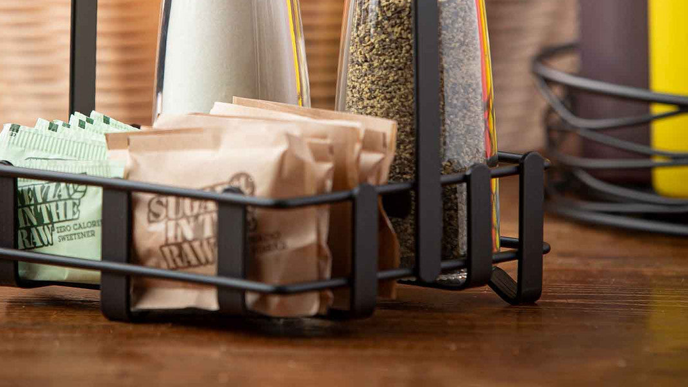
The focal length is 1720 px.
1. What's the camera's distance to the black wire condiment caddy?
About 0.411 metres from the camera.
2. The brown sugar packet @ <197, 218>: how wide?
Probably around 0.059 metres.
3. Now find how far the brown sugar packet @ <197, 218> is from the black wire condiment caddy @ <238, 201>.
The distance is about 0.017 metres.
